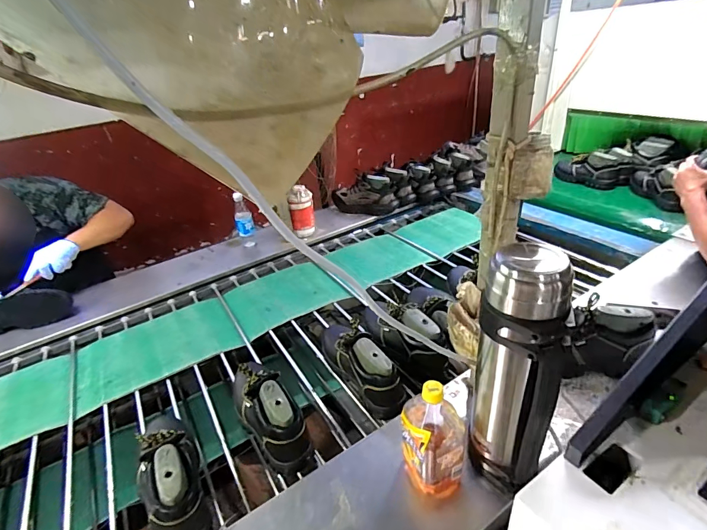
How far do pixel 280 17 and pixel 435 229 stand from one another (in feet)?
4.147

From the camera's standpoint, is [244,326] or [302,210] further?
[302,210]

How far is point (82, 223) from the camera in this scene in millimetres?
1302

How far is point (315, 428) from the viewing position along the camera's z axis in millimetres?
1259

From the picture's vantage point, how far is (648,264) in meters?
1.152

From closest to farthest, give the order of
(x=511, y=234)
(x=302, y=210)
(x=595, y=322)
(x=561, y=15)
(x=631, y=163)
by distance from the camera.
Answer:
(x=511, y=234)
(x=595, y=322)
(x=302, y=210)
(x=631, y=163)
(x=561, y=15)

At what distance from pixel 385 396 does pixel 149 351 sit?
2.121 feet

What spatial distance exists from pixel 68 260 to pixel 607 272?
5.314ft

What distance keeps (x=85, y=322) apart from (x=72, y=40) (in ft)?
3.585

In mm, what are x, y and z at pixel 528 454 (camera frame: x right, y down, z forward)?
(259, 281, 578)

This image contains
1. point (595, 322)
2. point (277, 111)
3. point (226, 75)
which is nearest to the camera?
point (226, 75)

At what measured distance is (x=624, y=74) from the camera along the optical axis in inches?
68.37

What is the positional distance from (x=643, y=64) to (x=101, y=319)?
2289mm

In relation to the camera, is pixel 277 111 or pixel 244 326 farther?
pixel 244 326

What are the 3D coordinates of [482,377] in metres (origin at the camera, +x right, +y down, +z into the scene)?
(0.193, 0.169, 0.584)

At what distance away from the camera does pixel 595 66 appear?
5.889 ft

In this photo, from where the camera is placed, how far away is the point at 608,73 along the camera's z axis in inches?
69.99

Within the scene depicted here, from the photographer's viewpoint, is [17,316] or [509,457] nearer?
[509,457]

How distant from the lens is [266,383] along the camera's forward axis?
2.424ft

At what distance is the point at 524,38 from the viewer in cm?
48.1

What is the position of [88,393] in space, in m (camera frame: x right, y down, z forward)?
(-0.612, 0.298, 0.899)

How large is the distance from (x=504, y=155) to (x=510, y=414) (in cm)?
38.4

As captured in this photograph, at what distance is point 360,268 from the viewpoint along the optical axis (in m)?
1.352
